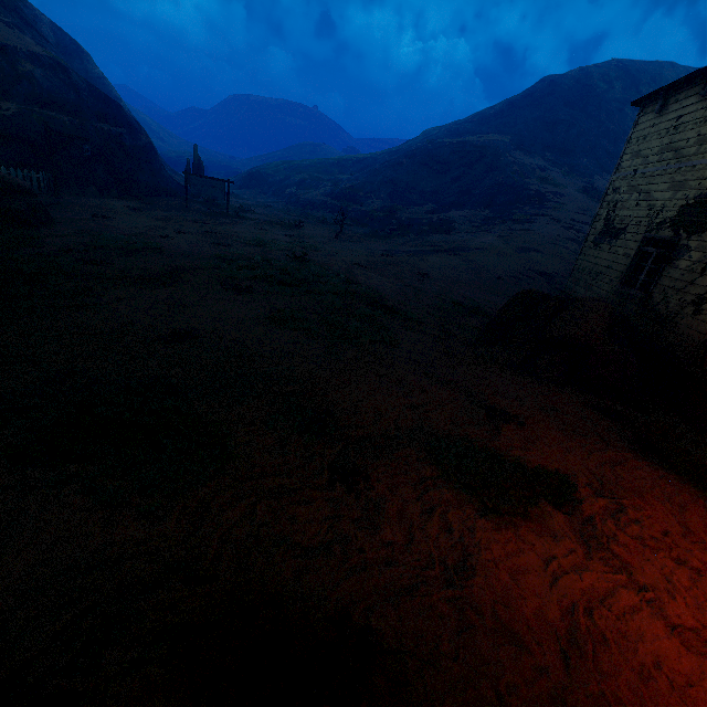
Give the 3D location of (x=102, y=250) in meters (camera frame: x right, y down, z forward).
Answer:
(-7.30, -3.00, 10.27)

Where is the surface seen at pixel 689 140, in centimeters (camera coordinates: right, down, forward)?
(832, -526, 874)

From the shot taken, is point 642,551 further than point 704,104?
No

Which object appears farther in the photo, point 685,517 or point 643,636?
point 685,517

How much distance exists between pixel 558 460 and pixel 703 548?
1640 millimetres

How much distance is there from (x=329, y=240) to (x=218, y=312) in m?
15.3

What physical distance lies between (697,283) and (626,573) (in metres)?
7.13

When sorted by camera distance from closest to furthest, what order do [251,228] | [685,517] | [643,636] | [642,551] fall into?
[643,636] → [642,551] → [685,517] → [251,228]

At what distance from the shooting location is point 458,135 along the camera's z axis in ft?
158

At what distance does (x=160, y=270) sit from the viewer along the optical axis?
9750 mm

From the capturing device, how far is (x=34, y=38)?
81.4 feet

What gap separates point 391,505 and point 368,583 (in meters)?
0.91

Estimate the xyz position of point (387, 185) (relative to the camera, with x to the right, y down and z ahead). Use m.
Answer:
(3.75, -18.75, 39.34)

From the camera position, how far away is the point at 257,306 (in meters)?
8.80

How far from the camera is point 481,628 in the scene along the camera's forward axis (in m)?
2.81

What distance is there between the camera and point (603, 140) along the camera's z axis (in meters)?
38.7

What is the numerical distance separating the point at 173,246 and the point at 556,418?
12.6 meters

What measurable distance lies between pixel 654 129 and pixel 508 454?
11494mm

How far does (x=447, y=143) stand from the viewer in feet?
128

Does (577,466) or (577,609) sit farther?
(577,466)

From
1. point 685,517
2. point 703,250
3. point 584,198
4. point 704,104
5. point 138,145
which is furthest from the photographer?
point 584,198

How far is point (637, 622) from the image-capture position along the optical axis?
3.07 m

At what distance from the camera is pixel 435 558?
327cm
